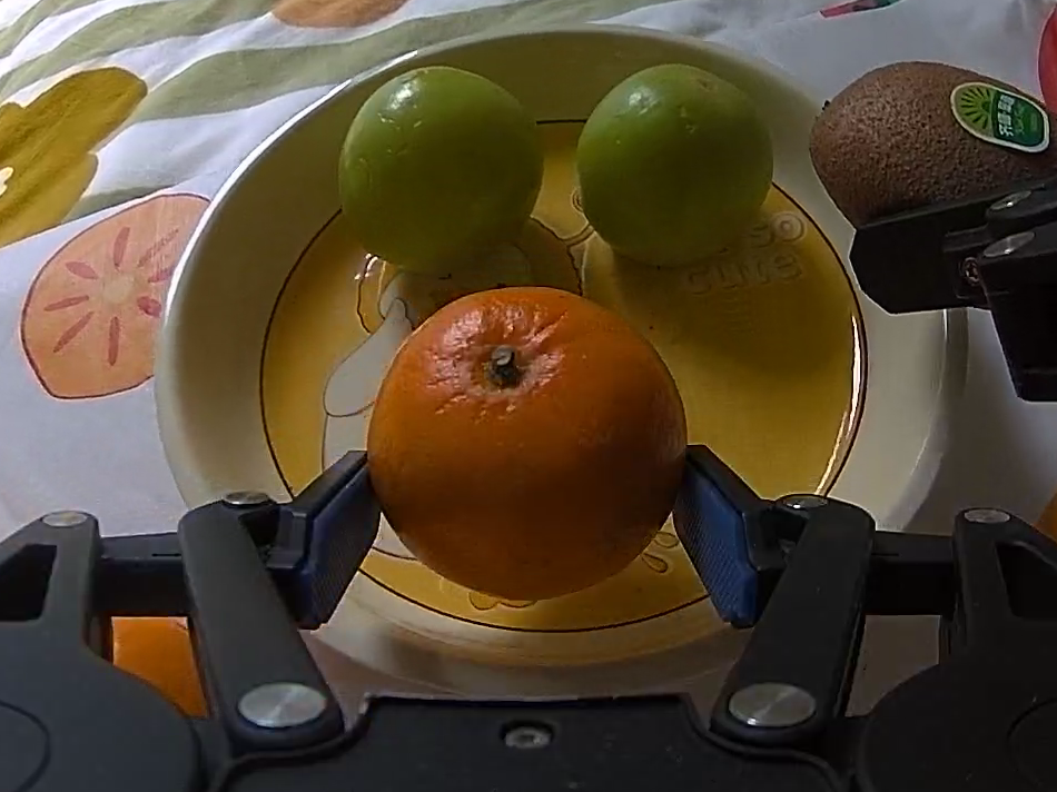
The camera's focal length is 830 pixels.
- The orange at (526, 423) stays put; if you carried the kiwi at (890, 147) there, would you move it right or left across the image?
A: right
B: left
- B
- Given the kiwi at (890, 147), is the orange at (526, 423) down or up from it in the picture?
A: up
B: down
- B
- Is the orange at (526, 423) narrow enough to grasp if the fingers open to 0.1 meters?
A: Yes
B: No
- A
